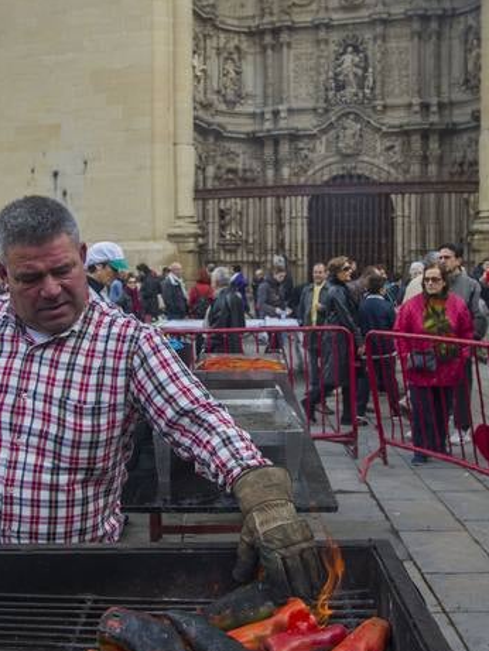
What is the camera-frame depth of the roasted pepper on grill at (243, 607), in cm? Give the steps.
Opposite edges: (205, 619), (274, 596)
Actual size across the view ~ 17.3 cm
Apparent size = sqrt((274 - 205)**2 + (619 - 596)**2) = 73 px
Focal length ~ 880 px
Depth = focal length * actual size / apparent size = 880 * 17.3 / 73 = 208.5 cm
